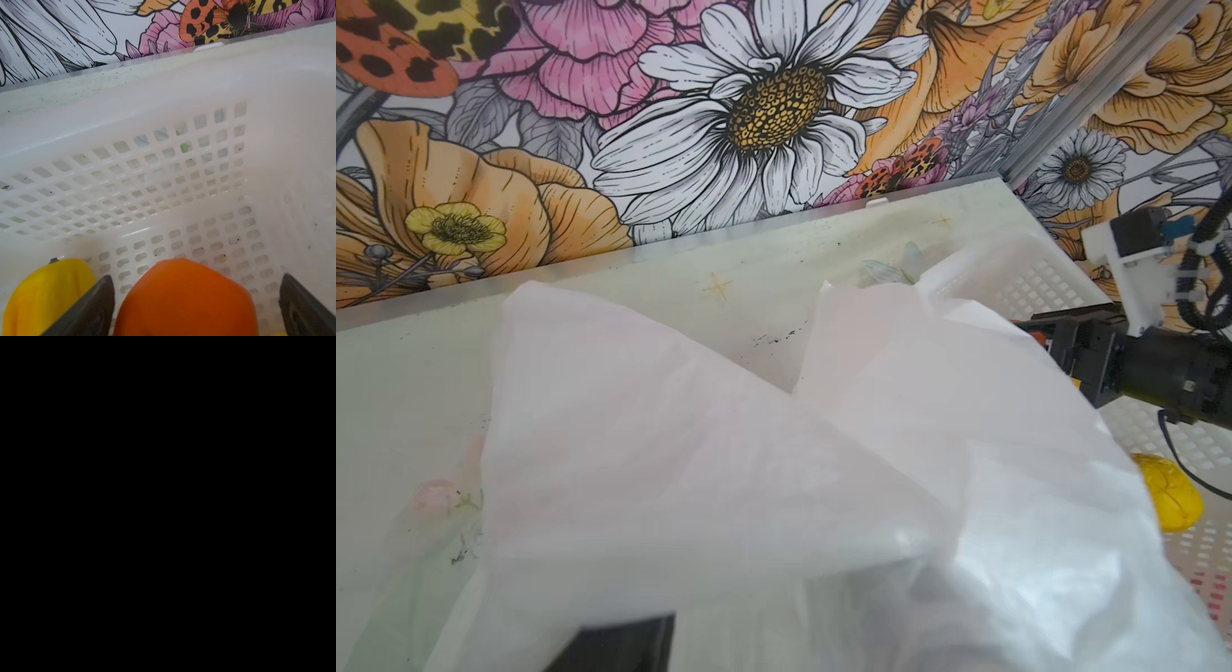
- Need depth of the surface at (217, 25) from the camera. I need it in cm.
- 23.7 centimetres
- Need depth of the surface at (67, 33) from the camera. I need it in cm.
- 25.0 centimetres
- Need depth of the surface at (40, 143) from the camera. I need it in cm.
- 9.7 centimetres
- Need depth of the surface at (195, 233) from the camera. I need it in cm.
- 15.6 centimetres
